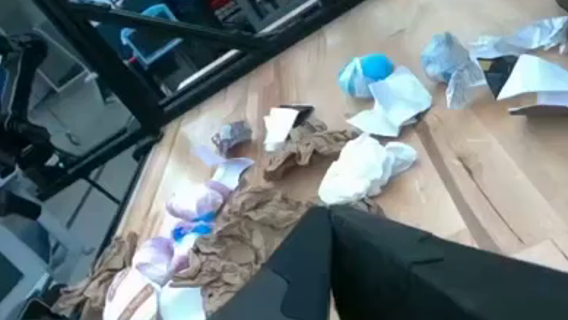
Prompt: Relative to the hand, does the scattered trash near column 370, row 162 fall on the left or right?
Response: right

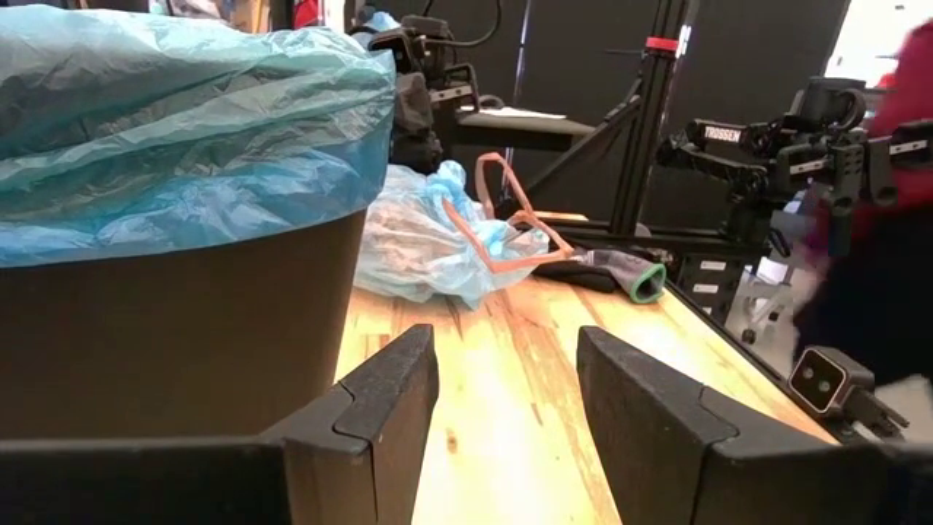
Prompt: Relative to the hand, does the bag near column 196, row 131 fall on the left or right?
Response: left

